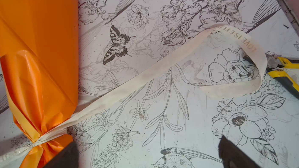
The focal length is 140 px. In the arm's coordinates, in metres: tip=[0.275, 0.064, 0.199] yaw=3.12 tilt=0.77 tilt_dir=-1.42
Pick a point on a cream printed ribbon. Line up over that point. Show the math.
Cream printed ribbon: at (148, 75)
Spot straight below the gripper: (163, 125)
Offset right in the image ~ -0.030 m
Offset up in the image ~ 0.093 m
Image right, in the arm's axes = (cos(yaw), sin(yaw)) = (cos(3.12), sin(3.12)) = (-1.000, 0.022)
Image up, in the arm's axes = (-sin(yaw), cos(yaw)) = (-0.022, -1.000)
Move = offset right * image right + offset up * image up = -0.030 * (-1.000, 0.022) + 0.093 * (-0.022, -1.000) = (0.028, -0.094) m
Target = tip + move = (0.275, 0.064) + (0.028, -0.094) = (0.303, -0.030) m
Length of the move = sqrt(0.028**2 + (-0.094)**2) = 0.098 m
Lined up to begin with (within 0.02 m)? 0.098 >= 0.02, so no
